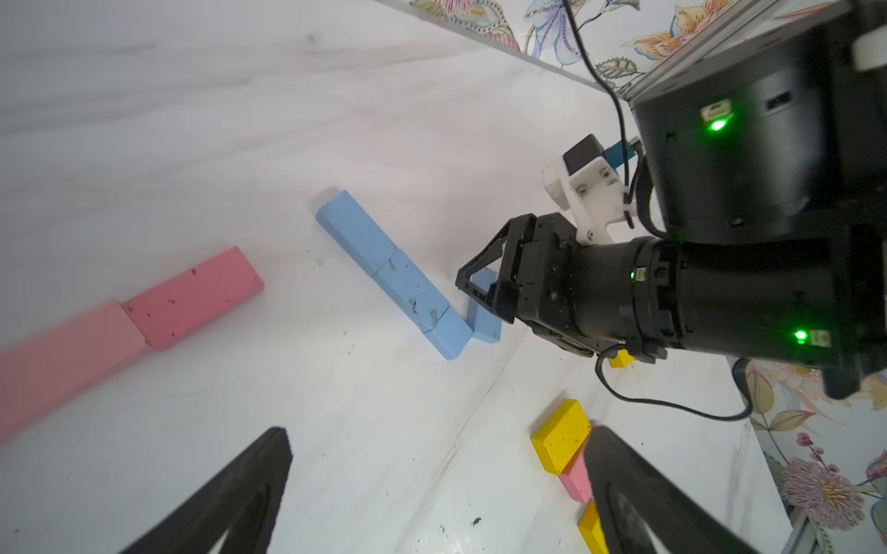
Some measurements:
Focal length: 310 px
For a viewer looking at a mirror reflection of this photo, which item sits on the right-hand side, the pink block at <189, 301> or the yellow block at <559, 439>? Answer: the pink block
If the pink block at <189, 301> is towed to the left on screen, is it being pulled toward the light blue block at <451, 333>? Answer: no
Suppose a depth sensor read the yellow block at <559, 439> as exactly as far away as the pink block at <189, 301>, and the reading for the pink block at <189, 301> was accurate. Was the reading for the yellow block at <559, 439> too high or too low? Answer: too low
